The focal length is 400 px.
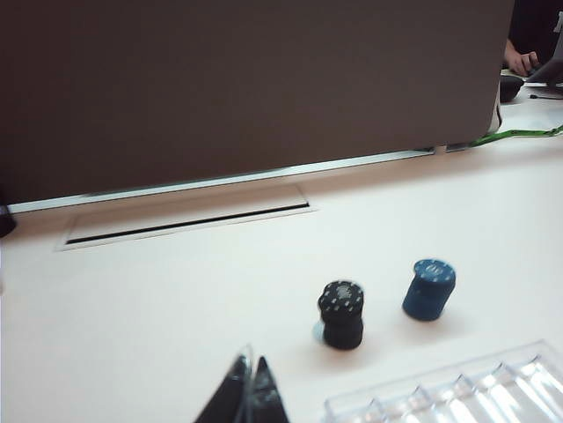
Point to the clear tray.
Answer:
[458, 397]

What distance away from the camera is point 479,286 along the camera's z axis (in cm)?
45.3

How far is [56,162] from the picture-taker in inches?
25.06

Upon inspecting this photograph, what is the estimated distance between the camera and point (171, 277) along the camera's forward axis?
0.50 m

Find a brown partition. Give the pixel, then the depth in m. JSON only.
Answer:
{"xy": [245, 88], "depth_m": 0.650}

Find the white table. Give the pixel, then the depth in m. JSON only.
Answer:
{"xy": [158, 300], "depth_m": 0.461}

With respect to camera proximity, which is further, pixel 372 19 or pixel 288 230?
pixel 372 19

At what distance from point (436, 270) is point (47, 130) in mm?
584

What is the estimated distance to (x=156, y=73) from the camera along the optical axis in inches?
23.87

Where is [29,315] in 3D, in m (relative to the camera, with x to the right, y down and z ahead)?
(-0.290, 0.115, 0.448)

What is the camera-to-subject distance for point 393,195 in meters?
0.67

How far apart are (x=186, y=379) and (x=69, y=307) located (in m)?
0.19

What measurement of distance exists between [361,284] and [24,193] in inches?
21.90

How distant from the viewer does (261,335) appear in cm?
40.4

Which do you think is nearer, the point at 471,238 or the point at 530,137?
the point at 471,238

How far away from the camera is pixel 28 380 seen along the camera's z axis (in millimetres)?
370

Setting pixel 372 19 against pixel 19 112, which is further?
pixel 372 19

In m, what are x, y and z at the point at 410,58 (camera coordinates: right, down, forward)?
(0.209, -0.266, 0.693)

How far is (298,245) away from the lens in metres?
0.55

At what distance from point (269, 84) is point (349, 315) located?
43.3cm
